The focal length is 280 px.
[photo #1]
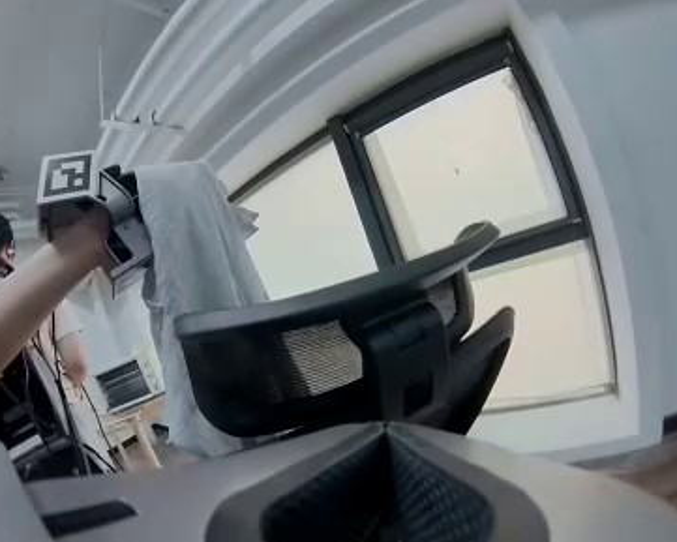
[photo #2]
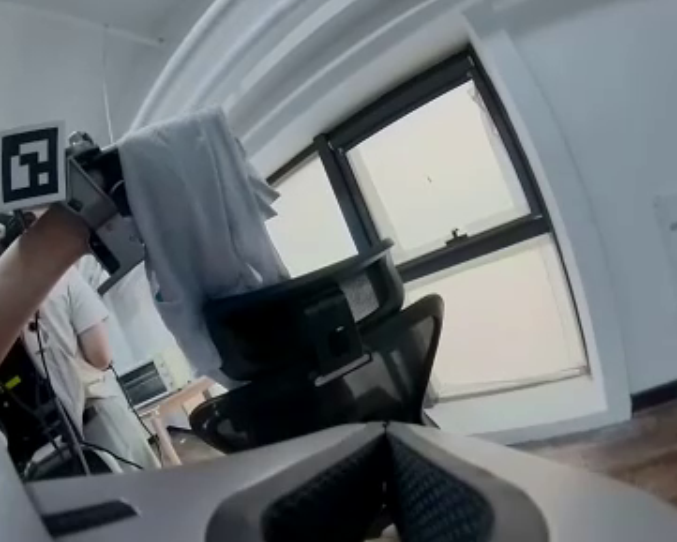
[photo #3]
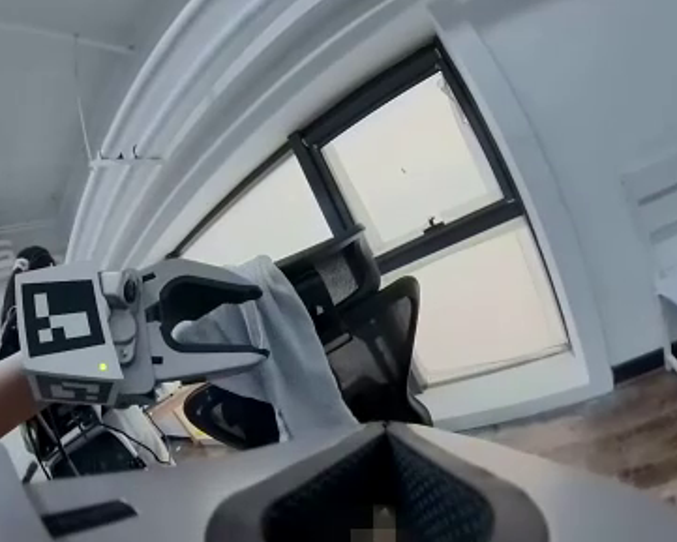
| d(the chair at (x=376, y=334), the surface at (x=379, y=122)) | 121.1 centimeters |
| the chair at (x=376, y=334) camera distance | 54.7 centimeters |
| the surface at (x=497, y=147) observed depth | 107.3 centimeters |
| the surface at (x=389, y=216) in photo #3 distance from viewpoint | 145.5 centimeters |
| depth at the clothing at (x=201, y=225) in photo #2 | 26.5 centimeters |
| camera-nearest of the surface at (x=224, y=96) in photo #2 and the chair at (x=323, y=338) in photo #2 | the chair at (x=323, y=338) in photo #2 |
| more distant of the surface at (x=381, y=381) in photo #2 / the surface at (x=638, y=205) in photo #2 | the surface at (x=638, y=205) in photo #2 |
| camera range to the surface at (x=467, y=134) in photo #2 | 116.6 centimeters |
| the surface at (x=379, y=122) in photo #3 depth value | 135.8 centimeters |
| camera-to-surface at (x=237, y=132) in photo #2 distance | 151.5 centimeters |
